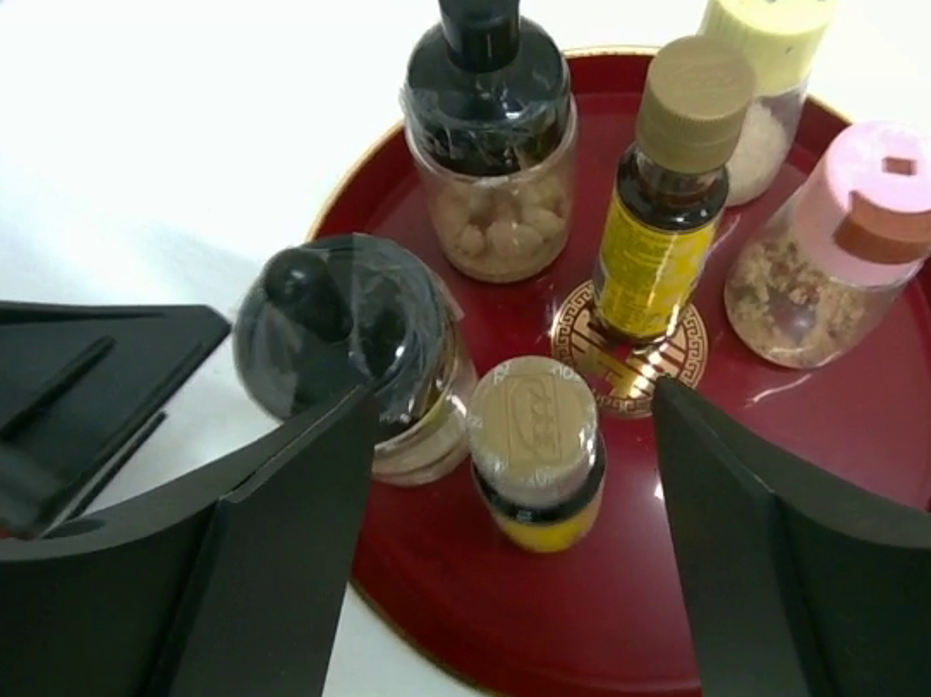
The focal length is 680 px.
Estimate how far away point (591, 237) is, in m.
0.329
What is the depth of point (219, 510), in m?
0.081
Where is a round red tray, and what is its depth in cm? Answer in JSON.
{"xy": [576, 630], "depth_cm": 26.3}
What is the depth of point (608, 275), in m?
0.261
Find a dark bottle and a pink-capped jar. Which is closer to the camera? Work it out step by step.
Dark bottle: pixel (667, 201), depth ≈ 20.7 cm
Pink-capped jar: pixel (820, 273), depth ≈ 23.5 cm
Compare the depths: 20.7 < 23.5
Answer: dark bottle
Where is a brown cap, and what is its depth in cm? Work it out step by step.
Pixel: (698, 93)
Opposite edges: (680, 172), (711, 38)
Apparent size = √((711 − 680)² + (172 − 38)²) = 138 px
Real size ≈ 3.5 cm
Distance = focal length × real size ÷ apparent size = 680 × 3.5 ÷ 138 = 17.2 cm
